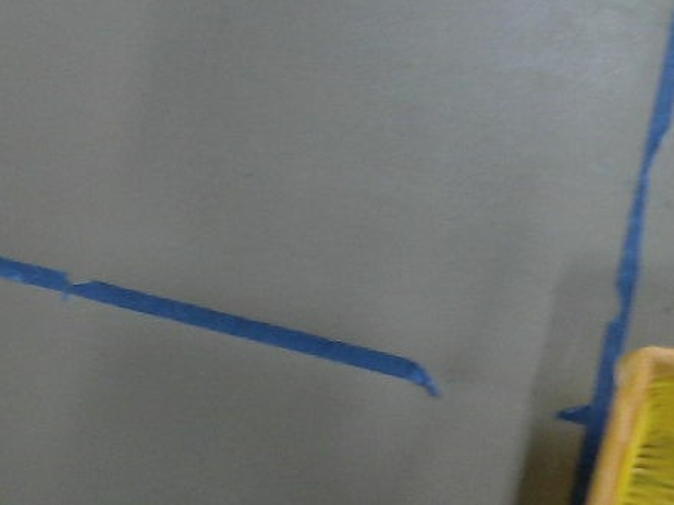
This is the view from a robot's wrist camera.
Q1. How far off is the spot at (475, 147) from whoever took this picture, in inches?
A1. 14.1 in

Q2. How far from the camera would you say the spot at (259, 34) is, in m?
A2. 0.368 m

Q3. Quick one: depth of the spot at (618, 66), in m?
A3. 0.360 m

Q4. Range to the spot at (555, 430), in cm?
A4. 34.6 cm

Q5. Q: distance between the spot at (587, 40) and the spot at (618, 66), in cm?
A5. 2.0 cm

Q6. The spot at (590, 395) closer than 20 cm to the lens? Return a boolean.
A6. false

